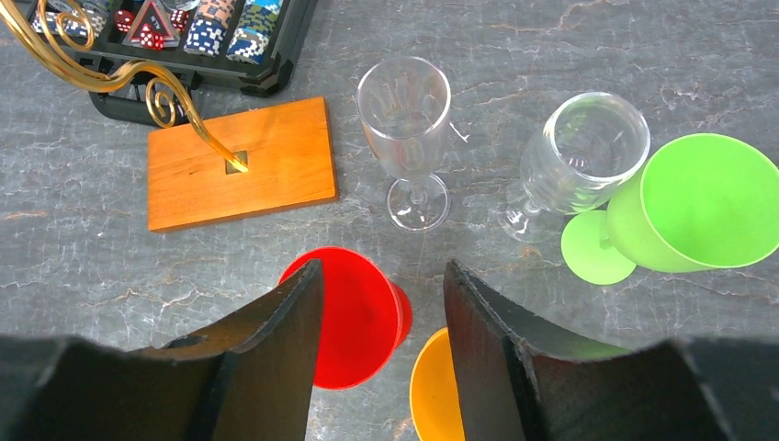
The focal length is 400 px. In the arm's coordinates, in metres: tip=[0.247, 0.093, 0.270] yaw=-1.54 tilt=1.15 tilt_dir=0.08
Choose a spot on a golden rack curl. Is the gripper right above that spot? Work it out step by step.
Golden rack curl: pixel (101, 83)
Going straight down, the gripper lands at: (415, 305)
Error right in the picture ≈ -0.189 m
Error up in the picture ≈ 0.128 m
Picture right, in the arm's axes = (cos(yaw), sin(yaw)) = (cos(-1.54), sin(-1.54)) = (0.031, -1.000)
Picture up, in the arm's axes = (-sin(yaw), cos(yaw)) = (1.000, 0.031)
Move = error right · picture right + error up · picture up = -0.189 · (0.031, -1.000) + 0.128 · (1.000, 0.031) = (0.122, 0.193) m
New position = tip + move = (0.247, 0.093) + (0.122, 0.193) = (0.369, 0.286) m
Length of the move = √(0.122² + 0.193²) = 0.228 m
Lined up (within 0.02 m)? 0.228 ≥ 0.02, so no
